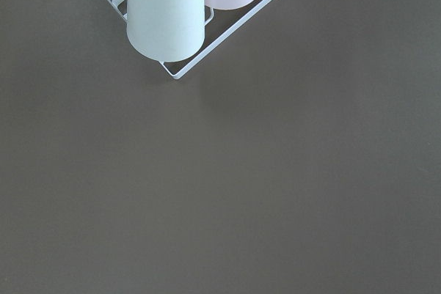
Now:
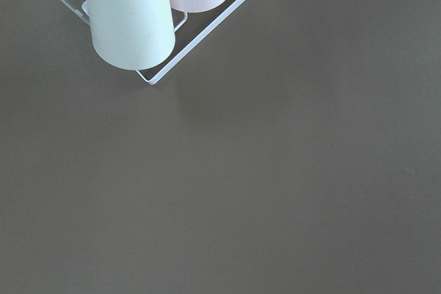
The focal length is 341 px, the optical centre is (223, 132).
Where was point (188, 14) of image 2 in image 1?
[216, 11]
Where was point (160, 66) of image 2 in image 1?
[186, 60]
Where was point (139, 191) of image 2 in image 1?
[161, 181]
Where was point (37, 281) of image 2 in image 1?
[58, 264]
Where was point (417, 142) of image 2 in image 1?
[432, 143]
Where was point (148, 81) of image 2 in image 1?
[173, 75]
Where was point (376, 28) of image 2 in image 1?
[396, 33]
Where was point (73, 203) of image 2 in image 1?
[96, 190]
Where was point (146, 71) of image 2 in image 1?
[172, 65]
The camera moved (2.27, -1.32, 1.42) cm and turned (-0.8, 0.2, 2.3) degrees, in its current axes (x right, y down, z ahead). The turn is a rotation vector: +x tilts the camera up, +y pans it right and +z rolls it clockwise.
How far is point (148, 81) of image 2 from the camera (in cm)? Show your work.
Match in image 1: (173, 75)
Lens distortion: small
Corrected for the turn = (173, 75) rotated by (0.8, -0.2, -2.3) degrees = (169, 72)
Disparity in x = 169 − 148 = 21 px
Pixels from centre = 169 − 223 = -54 px
Depth = (focal length × move right − pixels from centre × move ahead) / disparity = (341 × 2.27 − (-54) × 1.42) / 21 = (774.07 − (-76.68)) / 21 = 850.75 / 21 = 40.5 cm
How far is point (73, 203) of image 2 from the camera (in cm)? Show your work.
Match in image 1: (96, 190)
Lens distortion: small
Corrected for the turn = (96, 190) rotated by (0.8, -0.2, -2.3) degrees = (97, 190)
Disparity in x = 97 − 73 = 24 px
Pixels from centre = 97 − 223 = -126 px
Depth = (focal length × move right − pixels from centre × move ahead) / disparity = (341 × 2.27 − (-126) × 1.42) / 24 = (774.07 − (-178.92)) / 24 = 952.99 / 24 = 39.7 cm
